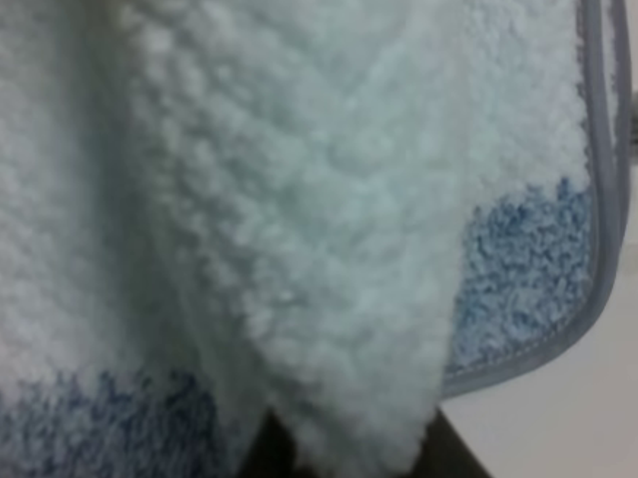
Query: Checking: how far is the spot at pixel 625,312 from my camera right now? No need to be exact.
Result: 0.25 m or so.
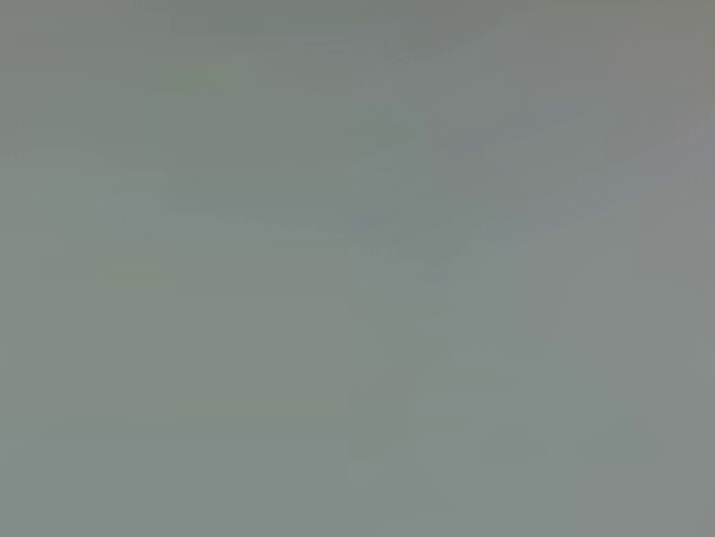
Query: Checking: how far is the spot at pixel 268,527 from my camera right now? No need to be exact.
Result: 0.45 m or so.
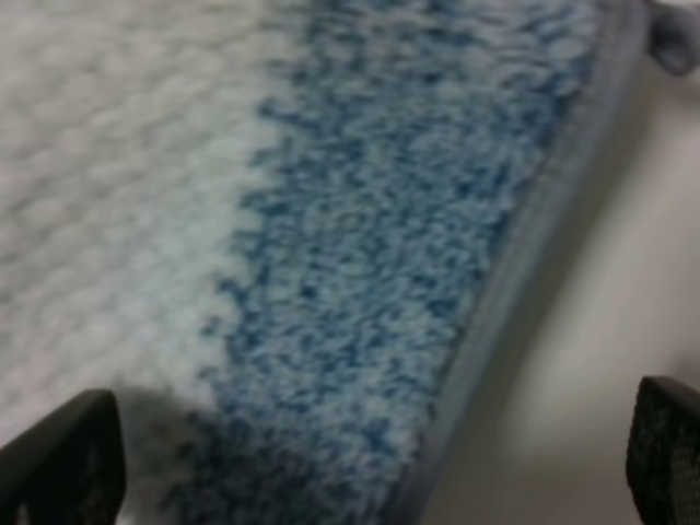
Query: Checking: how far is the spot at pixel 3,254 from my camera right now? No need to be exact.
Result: 0.12 m or so.
